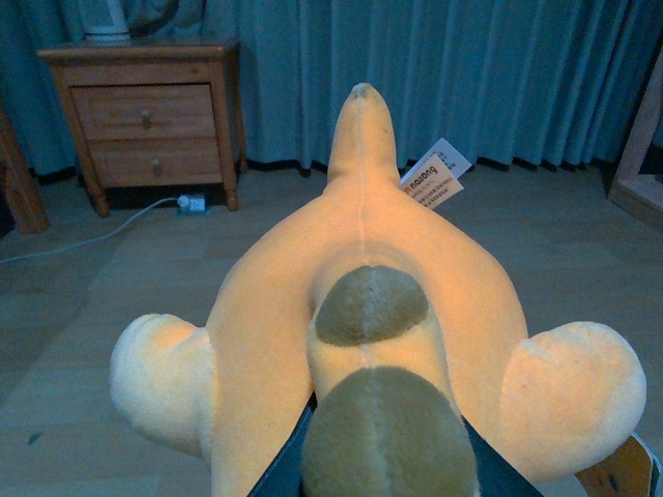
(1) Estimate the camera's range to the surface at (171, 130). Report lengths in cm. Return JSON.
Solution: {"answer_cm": 125.6}
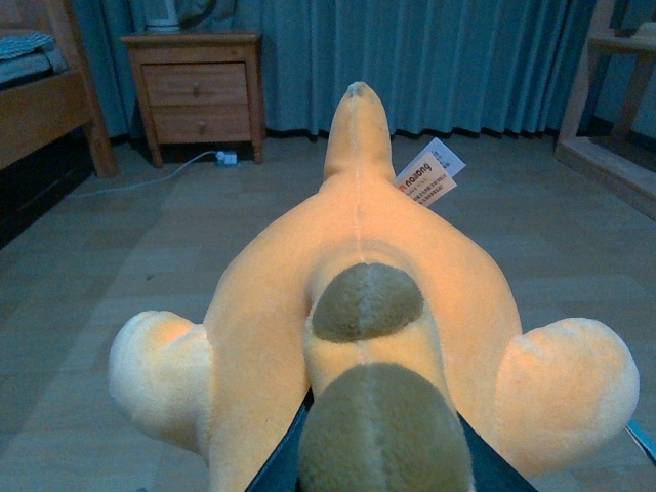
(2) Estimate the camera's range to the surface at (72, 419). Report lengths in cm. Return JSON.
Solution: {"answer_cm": 71.3}
